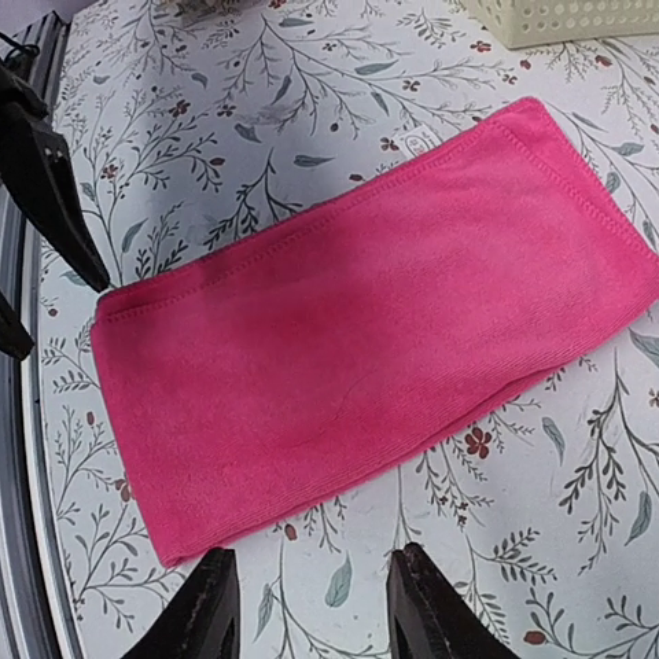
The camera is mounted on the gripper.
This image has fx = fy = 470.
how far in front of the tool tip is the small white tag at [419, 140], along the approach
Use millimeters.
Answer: 244 millimeters.
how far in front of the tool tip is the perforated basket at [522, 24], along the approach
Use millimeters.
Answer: 283 millimeters.
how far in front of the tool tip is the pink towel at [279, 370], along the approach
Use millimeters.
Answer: 136 millimeters.
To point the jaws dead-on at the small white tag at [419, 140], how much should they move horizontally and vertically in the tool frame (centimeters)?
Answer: Right by 7 centimeters, then up by 8 centimeters.
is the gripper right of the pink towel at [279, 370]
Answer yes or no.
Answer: Yes.
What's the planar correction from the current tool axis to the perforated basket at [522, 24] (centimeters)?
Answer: Right by 16 centimeters, then up by 18 centimeters.
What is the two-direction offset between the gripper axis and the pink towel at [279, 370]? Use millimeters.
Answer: Left by 14 millimeters, then down by 30 millimeters.
